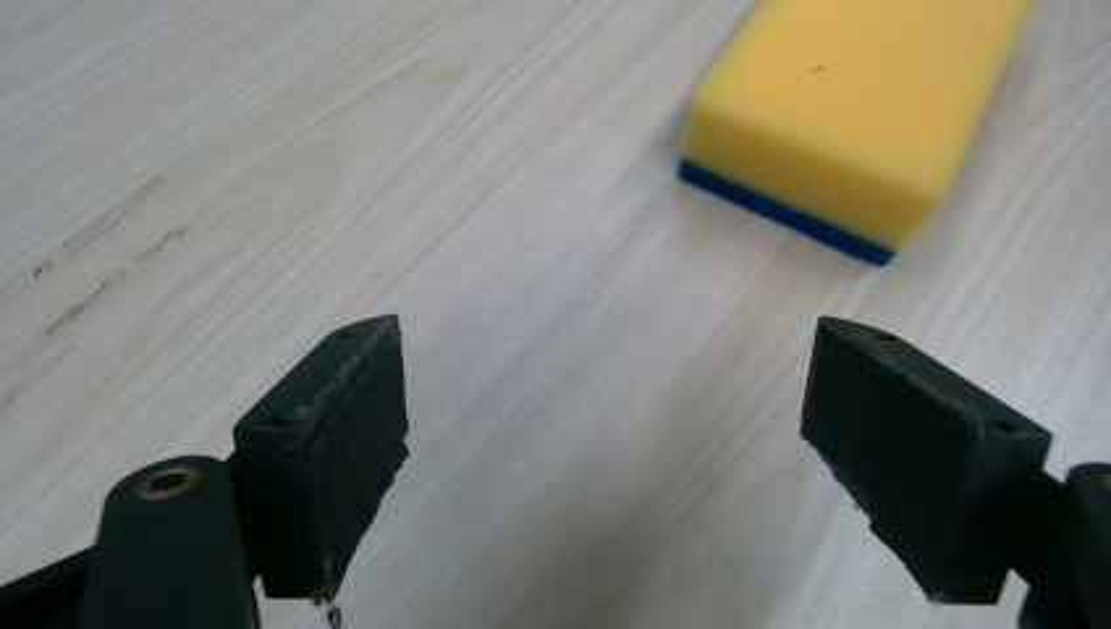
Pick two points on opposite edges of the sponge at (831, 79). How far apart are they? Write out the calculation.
Real size ≈ 6.7 cm
Edges: (736, 37), (968, 140)
Size in the image = sqrt((968 - 736)^2 + (140 - 37)^2) = 254 px
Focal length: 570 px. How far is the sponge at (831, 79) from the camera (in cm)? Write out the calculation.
Distance from the camera = focal length * real size / size in the image = 570 * 6.7 / 254 = 15.0 cm
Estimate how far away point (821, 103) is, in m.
0.151
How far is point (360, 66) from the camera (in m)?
0.222
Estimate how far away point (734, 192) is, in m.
0.176
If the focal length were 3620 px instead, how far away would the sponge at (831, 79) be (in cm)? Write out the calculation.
Distance from the camera = focal length * real size / size in the image = 3620 * 6.7 / 254 = 95.5 cm
